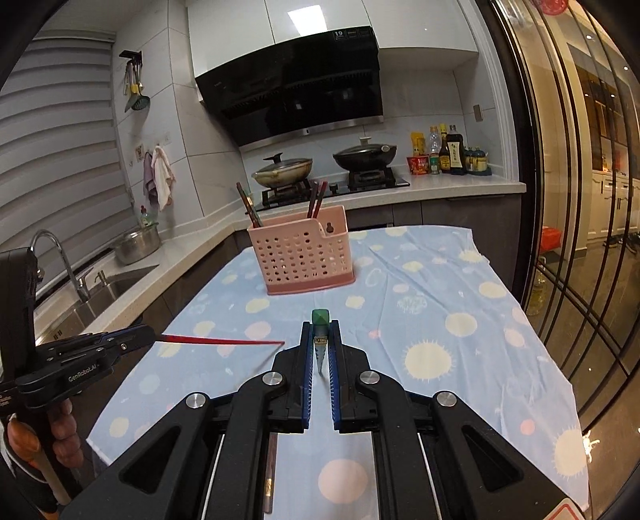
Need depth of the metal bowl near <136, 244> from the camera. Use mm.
About 858 millimetres
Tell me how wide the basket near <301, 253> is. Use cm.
About 17.9 centimetres
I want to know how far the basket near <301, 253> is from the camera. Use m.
About 0.464 metres
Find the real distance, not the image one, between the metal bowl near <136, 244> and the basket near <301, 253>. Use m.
About 0.866 metres
